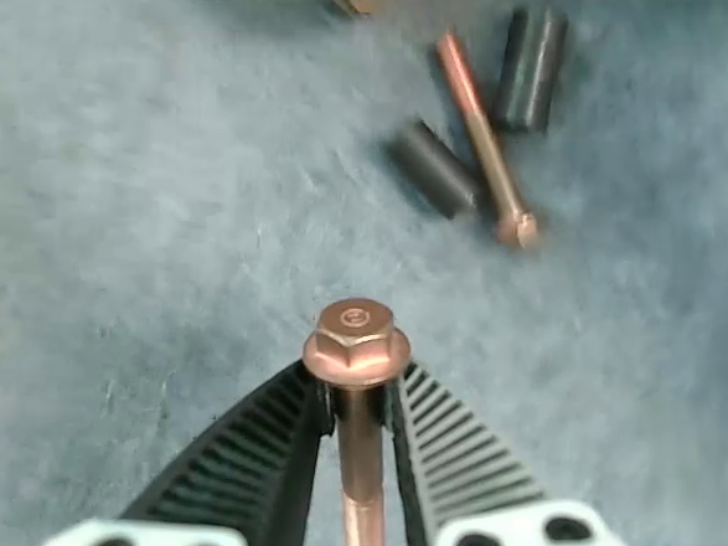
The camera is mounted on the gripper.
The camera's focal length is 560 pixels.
Can you tell how far the copper bolt @ (356, 343) is from the camera? (Unit: cm)
11.3 centimeters
What distance separates pixel (380, 112) from the copper bolt @ (356, 343)? (Unit: cm)
11.9 centimeters
Work out which of pixel (380, 112) and pixel (453, 534) is closer to the camera.
pixel (453, 534)
Camera distance of pixel (310, 351)? (Unit: cm)
11.8 centimeters
As seen in the photo, which lies farther from the camera: pixel (602, 114) or pixel (4, 292)?
pixel (4, 292)
Relative to the camera, is pixel (57, 535) farther off than pixel (283, 415)?
yes
